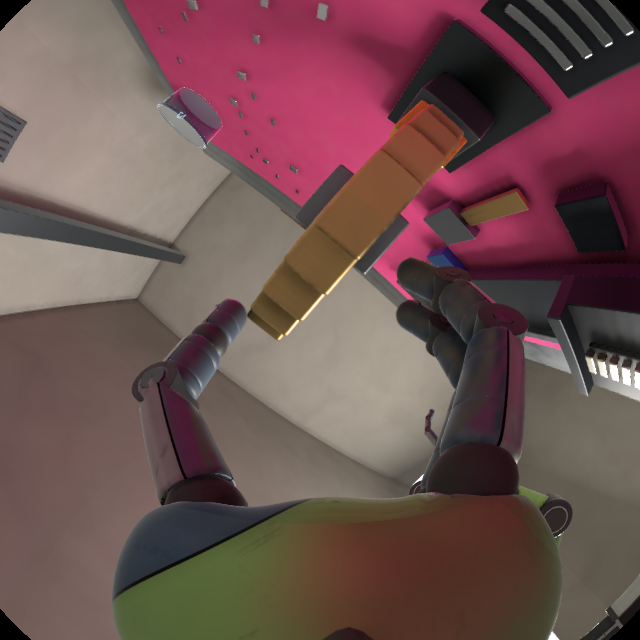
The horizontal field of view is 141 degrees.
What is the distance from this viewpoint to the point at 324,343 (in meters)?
1.834

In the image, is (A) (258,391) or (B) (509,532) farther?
(A) (258,391)

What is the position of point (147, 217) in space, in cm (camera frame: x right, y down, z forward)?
(-95.9, -57.0, 114.5)

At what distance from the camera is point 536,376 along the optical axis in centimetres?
176.0

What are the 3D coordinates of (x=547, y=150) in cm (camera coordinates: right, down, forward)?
(19.7, -14.7, 12.8)

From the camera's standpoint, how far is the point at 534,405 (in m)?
1.608

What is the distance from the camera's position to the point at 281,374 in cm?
182.6

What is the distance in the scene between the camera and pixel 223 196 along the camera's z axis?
1622 mm

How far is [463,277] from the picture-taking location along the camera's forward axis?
0.091 metres

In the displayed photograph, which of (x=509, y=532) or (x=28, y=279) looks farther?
(x=28, y=279)

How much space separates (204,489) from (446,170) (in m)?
0.357

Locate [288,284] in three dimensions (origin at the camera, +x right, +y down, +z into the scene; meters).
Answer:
(-0.012, -0.014, 0.101)

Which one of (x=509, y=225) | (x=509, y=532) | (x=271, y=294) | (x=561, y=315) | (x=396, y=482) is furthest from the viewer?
(x=396, y=482)

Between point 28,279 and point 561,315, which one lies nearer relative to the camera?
point 561,315

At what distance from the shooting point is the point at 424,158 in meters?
0.080

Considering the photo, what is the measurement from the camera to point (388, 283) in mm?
921

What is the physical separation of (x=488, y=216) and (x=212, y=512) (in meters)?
0.354

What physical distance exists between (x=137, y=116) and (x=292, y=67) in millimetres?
848

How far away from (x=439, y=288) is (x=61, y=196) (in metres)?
1.147

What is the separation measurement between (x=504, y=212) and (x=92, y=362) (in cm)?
137.5

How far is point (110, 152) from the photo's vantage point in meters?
0.606

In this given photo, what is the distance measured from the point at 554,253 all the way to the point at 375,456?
7.240ft

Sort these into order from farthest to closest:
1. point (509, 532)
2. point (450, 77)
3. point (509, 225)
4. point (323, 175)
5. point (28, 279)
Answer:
point (28, 279), point (323, 175), point (509, 225), point (450, 77), point (509, 532)
